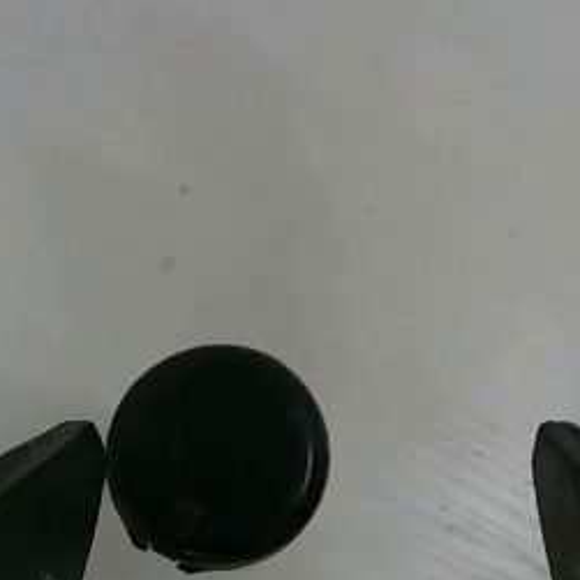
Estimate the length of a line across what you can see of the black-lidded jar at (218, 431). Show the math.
Actual span ~ 4.1 cm
Edges: (218, 345), (218, 569)
Apparent span = 569 - 345 = 224 px
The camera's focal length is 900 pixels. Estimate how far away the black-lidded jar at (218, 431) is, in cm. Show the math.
Distance from the camera = focal length * actual span / apparent span = 900 * 4.1 / 224 = 16.5 cm
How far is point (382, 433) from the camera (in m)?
0.274
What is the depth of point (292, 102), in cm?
29.9
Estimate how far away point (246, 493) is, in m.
0.160
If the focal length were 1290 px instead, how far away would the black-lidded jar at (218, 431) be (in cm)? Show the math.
Distance from the camera = focal length * actual span / apparent span = 1290 * 4.1 / 224 = 23.6 cm
